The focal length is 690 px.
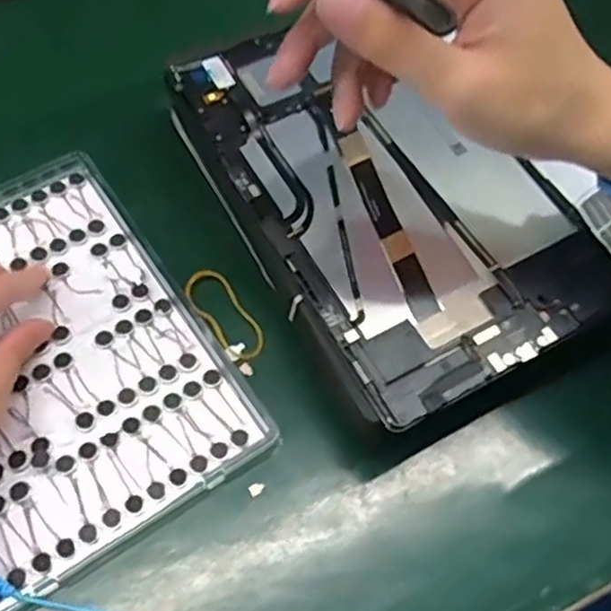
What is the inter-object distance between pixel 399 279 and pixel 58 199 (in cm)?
20.6

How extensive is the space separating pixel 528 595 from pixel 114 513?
19.8 centimetres

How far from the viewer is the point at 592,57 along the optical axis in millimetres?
272

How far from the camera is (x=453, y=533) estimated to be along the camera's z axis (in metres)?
0.33

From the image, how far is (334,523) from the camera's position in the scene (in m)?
0.33

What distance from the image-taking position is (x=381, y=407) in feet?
1.02

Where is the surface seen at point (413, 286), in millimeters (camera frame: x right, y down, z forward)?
(53, -9, 341)

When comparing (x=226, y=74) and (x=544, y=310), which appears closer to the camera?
(x=544, y=310)

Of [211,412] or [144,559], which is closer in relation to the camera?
[144,559]

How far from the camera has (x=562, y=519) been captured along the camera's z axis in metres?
0.34

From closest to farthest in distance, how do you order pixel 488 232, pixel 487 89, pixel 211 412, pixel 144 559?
pixel 487 89, pixel 144 559, pixel 211 412, pixel 488 232

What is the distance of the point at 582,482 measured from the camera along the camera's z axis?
1.170 ft

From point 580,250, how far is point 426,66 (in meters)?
0.16

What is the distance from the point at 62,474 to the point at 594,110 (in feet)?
0.92

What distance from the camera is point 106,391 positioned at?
0.35m

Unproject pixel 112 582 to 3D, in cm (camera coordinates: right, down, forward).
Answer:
(-8.9, 12.8, 31.0)

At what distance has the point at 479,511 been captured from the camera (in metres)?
0.33

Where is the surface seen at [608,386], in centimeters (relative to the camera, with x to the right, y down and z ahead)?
(16.2, 4.3, 37.3)

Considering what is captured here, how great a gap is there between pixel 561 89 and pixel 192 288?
212mm

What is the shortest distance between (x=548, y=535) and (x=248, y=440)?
0.15 meters

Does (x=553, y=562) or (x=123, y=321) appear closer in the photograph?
(x=553, y=562)

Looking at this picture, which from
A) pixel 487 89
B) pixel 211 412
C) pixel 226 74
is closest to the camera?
pixel 487 89

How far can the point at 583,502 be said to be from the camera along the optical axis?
351mm
